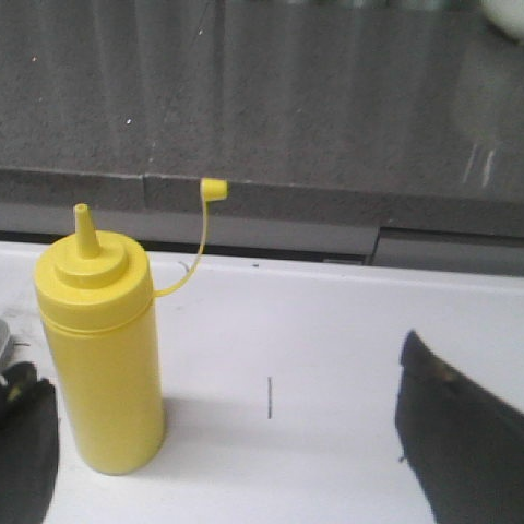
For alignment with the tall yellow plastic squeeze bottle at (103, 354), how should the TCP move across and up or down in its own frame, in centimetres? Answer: It's 6.1cm to the left and 8.0cm down in the gripper's frame.
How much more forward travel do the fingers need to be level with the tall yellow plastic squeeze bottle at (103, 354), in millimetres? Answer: Around 148mm to go.
